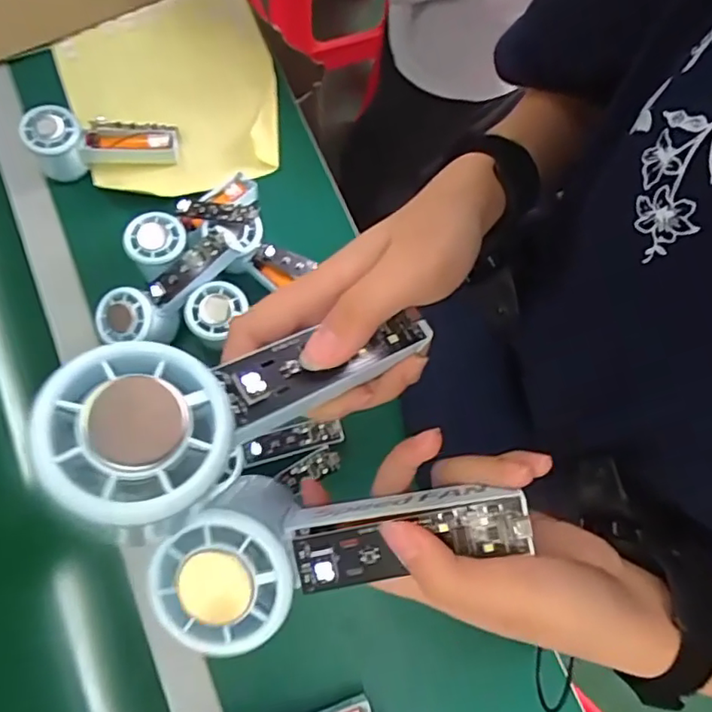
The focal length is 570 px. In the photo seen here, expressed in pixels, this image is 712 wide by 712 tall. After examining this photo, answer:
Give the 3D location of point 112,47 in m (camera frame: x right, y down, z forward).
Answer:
(-0.292, -0.370, 0.680)

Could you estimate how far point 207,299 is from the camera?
0.54 m

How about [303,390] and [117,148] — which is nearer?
[303,390]

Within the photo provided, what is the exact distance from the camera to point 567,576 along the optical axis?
8.82 inches

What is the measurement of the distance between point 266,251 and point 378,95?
51.9 cm

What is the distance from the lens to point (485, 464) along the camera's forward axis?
246mm

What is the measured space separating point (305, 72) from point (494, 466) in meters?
0.97

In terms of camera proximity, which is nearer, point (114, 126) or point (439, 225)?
point (439, 225)

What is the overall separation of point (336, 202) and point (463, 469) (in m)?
0.47

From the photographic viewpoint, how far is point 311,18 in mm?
1233

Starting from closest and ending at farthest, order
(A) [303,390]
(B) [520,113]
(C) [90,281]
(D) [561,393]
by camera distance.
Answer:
(A) [303,390] → (D) [561,393] → (B) [520,113] → (C) [90,281]

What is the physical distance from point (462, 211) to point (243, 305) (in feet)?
1.12

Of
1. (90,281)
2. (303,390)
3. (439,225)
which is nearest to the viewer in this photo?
(303,390)

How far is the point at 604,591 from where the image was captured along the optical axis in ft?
0.74

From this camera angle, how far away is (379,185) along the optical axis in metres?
0.94

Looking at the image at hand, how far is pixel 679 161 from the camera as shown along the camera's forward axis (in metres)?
0.22

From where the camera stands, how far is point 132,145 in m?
0.61

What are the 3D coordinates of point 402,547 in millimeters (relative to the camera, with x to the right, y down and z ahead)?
(18, 73, 216)

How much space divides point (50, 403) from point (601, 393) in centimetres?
24.0

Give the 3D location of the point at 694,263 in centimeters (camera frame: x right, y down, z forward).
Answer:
(13.6, -3.7, 22.8)

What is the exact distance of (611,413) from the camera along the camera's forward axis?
28.0 centimetres

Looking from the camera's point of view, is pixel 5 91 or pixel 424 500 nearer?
pixel 424 500

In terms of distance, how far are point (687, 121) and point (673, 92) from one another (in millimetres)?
21
